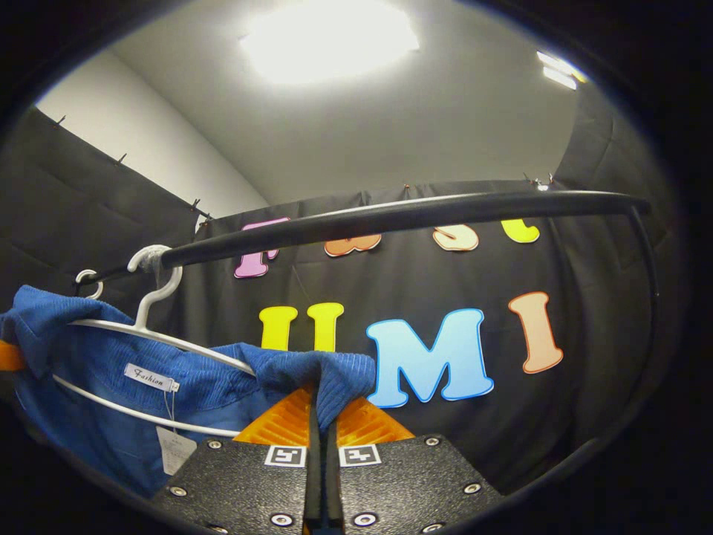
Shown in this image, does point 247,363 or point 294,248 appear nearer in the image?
point 247,363

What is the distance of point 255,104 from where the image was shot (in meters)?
1.373

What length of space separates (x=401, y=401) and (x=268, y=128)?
2.337m

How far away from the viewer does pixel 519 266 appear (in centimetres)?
74.5

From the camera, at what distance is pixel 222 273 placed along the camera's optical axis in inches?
38.88

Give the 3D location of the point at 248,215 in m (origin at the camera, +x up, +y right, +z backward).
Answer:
(0.329, -0.586, -1.178)

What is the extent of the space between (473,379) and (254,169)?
8.736 feet

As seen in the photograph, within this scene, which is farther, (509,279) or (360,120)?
(360,120)

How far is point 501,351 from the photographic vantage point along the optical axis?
0.587 meters

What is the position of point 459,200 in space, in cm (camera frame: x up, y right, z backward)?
(3.6, 5.1, -10.4)

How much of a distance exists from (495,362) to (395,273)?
0.496 m

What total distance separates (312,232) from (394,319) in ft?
2.211

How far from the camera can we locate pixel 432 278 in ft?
2.627

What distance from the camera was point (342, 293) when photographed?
0.852 metres

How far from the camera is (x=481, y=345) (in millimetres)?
616

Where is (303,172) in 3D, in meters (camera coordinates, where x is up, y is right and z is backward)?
(1.185, -0.545, -2.341)

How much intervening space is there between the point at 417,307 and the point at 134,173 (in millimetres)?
1547

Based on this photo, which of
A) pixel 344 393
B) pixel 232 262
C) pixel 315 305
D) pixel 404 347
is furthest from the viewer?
pixel 232 262

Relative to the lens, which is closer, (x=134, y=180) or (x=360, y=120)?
(x=134, y=180)

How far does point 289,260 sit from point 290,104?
1584mm

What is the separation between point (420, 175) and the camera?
2.448 meters

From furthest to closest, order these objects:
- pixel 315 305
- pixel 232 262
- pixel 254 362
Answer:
pixel 232 262 → pixel 315 305 → pixel 254 362

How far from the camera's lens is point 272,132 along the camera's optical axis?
5.688ft
